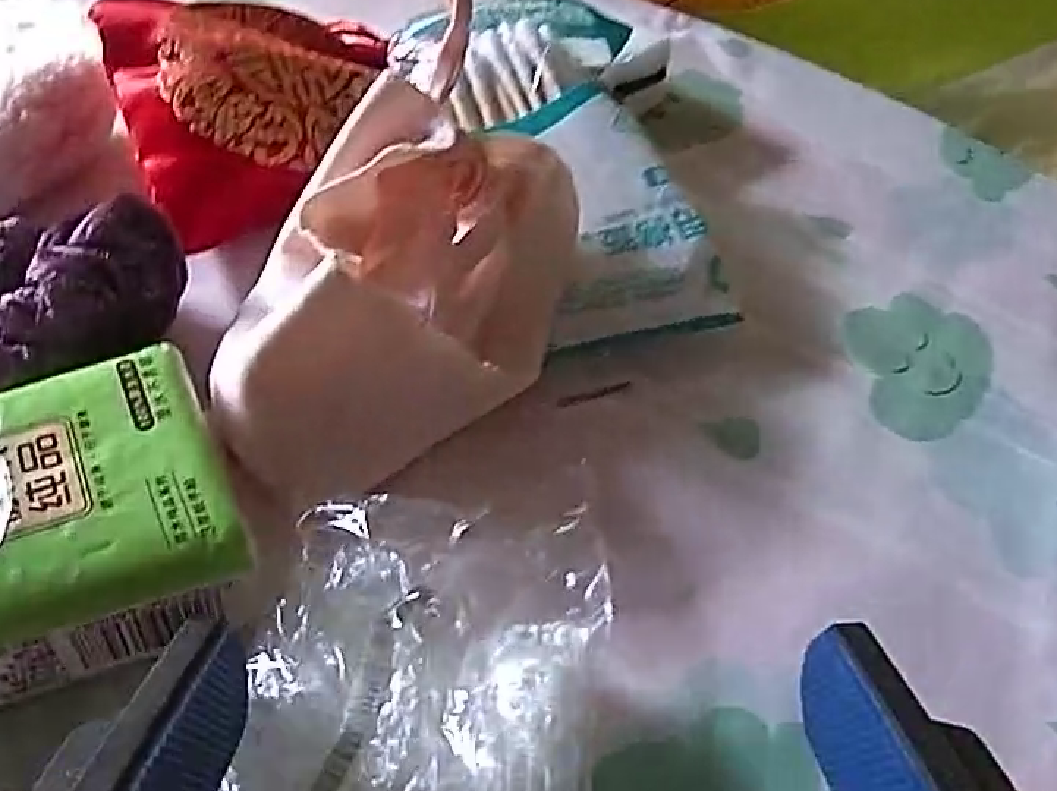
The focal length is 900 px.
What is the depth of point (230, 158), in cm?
20.0
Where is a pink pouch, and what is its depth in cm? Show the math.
Pixel: (440, 302)
Opposite edges: (307, 187), (551, 322)
Apparent size = sqrt((551 - 307)^2 + (322 - 187)^2) = 279 px
Real size ≈ 5.9 cm
Depth = focal length * real size / apparent size = 900 * 5.9 / 279 = 19.0 cm
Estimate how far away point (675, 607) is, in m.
0.16
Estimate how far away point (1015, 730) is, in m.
0.15
